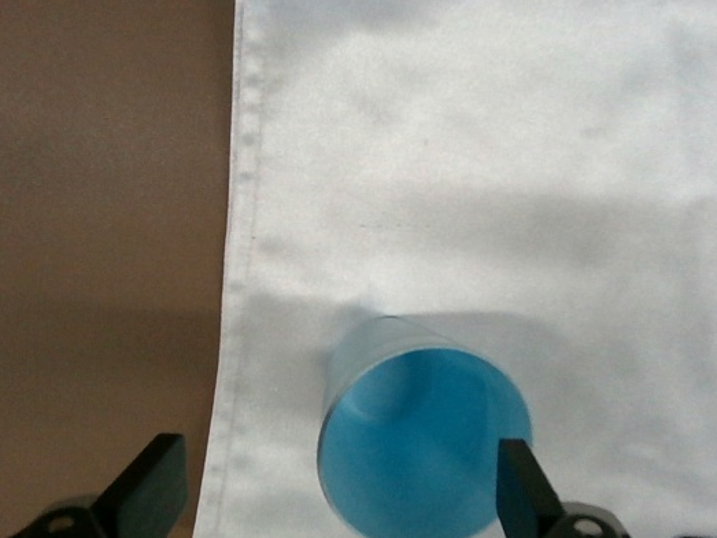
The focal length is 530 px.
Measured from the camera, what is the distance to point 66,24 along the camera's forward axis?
0.785ft

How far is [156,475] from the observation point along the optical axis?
0.134 metres

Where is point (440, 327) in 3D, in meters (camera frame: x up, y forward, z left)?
(-0.029, 0.262, -0.041)

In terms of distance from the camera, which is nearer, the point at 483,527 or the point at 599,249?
the point at 483,527

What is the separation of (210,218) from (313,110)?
0.231ft

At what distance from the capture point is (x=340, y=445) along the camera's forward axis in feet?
0.772

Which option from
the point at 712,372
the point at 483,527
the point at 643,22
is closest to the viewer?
the point at 483,527

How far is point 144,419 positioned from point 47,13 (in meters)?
0.194

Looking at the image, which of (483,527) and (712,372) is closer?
(483,527)

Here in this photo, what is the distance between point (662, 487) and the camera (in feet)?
0.903

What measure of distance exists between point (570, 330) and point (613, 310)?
2.4 centimetres

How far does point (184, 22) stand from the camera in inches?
9.48

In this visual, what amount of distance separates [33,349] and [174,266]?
0.261 ft

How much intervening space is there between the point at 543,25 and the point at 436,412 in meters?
0.188

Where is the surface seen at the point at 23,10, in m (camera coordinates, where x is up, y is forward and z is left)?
(0.115, 0.238, 0.149)

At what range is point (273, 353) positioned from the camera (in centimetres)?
26.1

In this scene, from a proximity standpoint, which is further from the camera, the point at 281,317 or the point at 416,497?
the point at 281,317

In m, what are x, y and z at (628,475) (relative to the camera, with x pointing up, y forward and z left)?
(-0.108, 0.274, -0.142)

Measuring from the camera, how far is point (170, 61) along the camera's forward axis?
24.3 cm

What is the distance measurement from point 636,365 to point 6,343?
0.313m

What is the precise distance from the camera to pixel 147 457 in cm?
13.5

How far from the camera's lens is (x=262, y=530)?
262 mm

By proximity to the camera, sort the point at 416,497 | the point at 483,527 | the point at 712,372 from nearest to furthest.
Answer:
the point at 483,527
the point at 416,497
the point at 712,372
